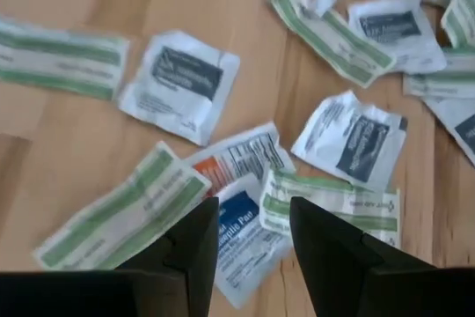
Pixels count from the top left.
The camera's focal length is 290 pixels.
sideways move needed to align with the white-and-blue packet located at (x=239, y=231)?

Something like 7 mm left.

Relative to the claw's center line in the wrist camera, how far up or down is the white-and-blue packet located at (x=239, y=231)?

Jog 27 mm down.

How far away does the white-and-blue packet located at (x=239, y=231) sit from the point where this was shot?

140 mm.

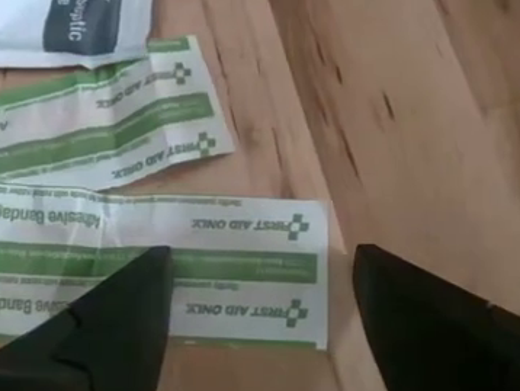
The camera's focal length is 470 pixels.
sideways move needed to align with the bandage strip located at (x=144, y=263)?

Something like 26 mm left.

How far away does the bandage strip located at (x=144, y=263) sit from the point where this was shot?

90 mm.

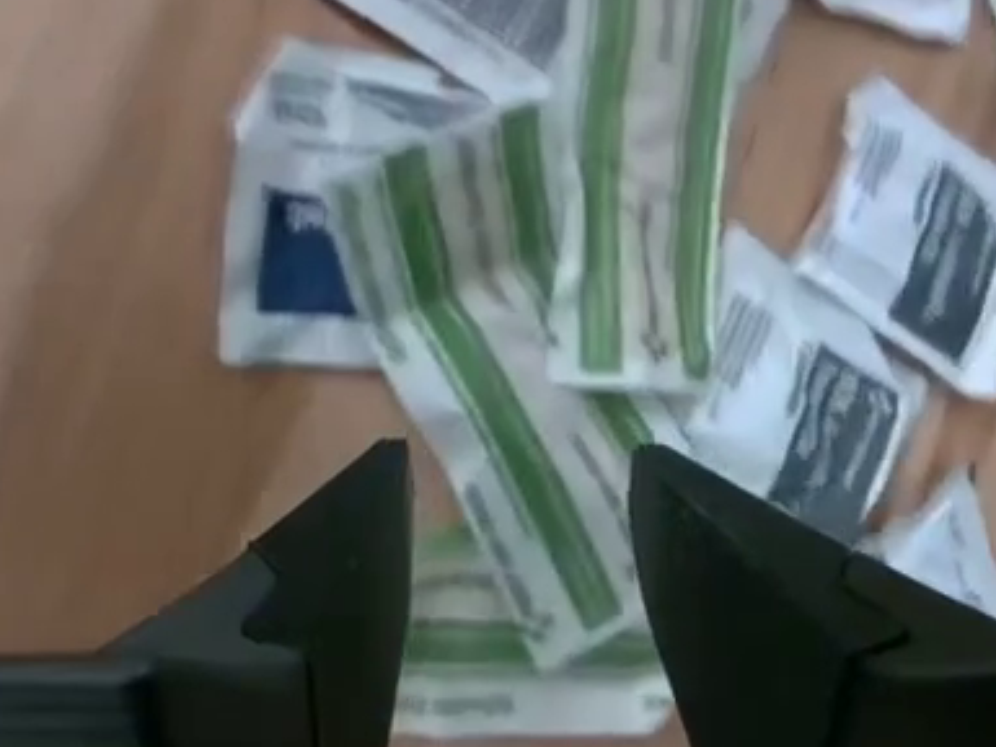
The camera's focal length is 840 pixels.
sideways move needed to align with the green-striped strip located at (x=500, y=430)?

Something like 3 mm left.

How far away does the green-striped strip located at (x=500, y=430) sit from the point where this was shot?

130 mm.

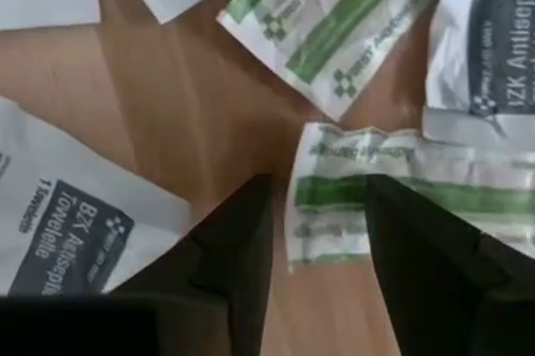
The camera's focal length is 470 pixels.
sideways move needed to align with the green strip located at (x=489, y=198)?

Something like 41 mm right.

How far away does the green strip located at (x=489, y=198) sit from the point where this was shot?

115 mm.

